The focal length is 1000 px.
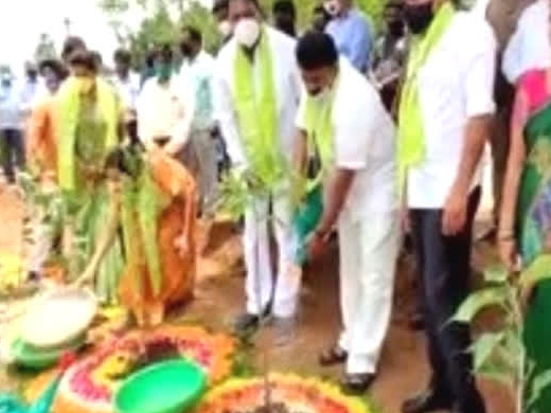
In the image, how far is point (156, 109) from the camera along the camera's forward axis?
291 inches

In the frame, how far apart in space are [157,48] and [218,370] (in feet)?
18.8

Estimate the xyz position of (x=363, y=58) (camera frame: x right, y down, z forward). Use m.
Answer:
(0.54, -0.90, 6.06)

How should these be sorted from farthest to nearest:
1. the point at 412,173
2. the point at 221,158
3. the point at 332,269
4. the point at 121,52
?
the point at 121,52
the point at 221,158
the point at 332,269
the point at 412,173

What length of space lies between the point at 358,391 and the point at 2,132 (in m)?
8.90

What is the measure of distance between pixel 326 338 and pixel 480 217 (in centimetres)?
225

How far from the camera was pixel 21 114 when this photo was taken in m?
12.3

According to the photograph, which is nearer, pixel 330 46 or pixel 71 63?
pixel 330 46

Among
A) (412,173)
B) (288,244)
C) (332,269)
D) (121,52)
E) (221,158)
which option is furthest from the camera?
(121,52)

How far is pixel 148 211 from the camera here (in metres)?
5.52

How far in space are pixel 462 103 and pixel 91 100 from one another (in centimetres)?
350

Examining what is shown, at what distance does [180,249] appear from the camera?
5712mm

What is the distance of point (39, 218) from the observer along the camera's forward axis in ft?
22.4

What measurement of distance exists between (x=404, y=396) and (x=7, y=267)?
13.6 feet

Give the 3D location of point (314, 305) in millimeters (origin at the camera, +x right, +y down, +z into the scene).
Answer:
(215, 550, 5553)

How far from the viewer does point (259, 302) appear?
5264mm

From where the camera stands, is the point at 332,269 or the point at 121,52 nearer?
the point at 332,269

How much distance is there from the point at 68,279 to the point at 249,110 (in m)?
2.18

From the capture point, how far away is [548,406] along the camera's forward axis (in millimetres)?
3222

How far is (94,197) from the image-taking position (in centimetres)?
626

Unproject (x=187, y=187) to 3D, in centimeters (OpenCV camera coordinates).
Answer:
(-49, -10, 560)

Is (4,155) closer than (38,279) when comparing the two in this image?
No

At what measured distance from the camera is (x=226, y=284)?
6210 mm
